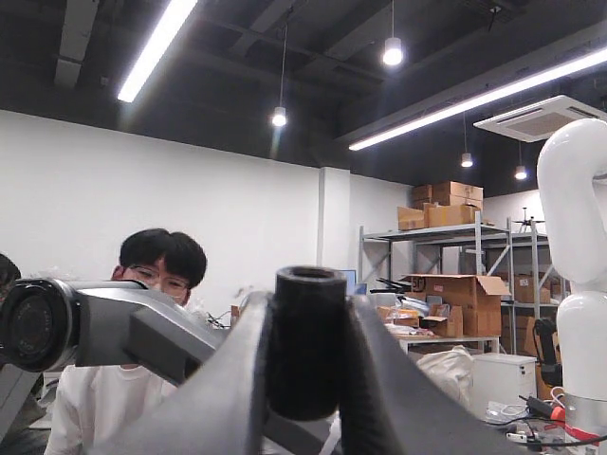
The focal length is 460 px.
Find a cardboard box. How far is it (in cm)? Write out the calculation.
Location: (410, 217)
Edge pixels: (397, 218), (424, 218)
Apparent span = 424 - 397 = 27 px
Physical span ≈ 28.6 cm
Depth = focal length × physical span / apparent span = 460 × 28.6 / 27 = 487.3 cm
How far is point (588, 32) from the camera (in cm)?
300.5
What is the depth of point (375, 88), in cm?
454.3
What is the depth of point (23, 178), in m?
3.342
